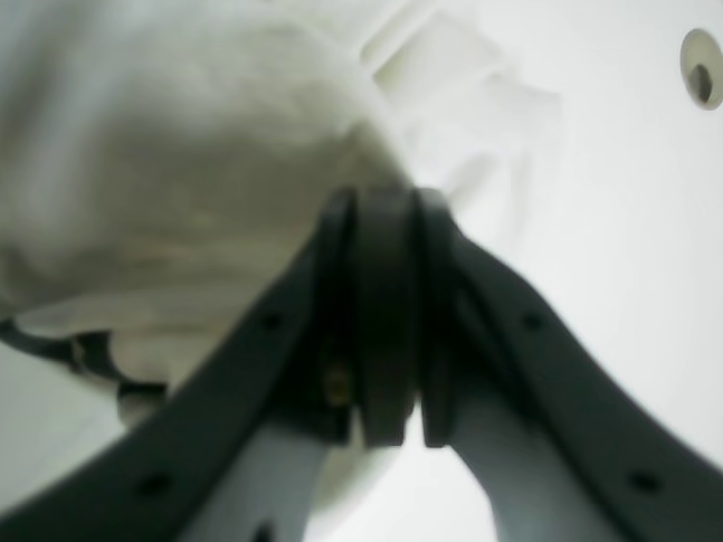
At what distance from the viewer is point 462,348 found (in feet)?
0.30

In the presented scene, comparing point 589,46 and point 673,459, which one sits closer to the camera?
point 673,459

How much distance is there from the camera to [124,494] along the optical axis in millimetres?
59

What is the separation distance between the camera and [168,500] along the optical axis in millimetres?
58

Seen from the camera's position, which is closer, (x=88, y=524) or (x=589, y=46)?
(x=88, y=524)

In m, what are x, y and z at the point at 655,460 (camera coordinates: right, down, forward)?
(0.030, 0.019, 0.060)

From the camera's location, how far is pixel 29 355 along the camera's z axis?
0.827 feet

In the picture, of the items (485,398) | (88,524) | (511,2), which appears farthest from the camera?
(511,2)

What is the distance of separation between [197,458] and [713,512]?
49 mm

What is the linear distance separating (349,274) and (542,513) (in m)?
0.04

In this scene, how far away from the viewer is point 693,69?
0.51m

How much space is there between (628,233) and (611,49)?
14.1cm

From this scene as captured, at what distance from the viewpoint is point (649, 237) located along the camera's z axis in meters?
0.47

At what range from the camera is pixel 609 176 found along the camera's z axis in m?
0.44

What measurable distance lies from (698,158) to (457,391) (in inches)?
20.04

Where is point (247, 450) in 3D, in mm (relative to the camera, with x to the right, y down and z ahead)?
(-12, 19, 66)

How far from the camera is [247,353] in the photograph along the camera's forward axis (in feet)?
0.26

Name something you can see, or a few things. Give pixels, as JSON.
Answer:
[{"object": "shirt", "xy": [134, 152]}]
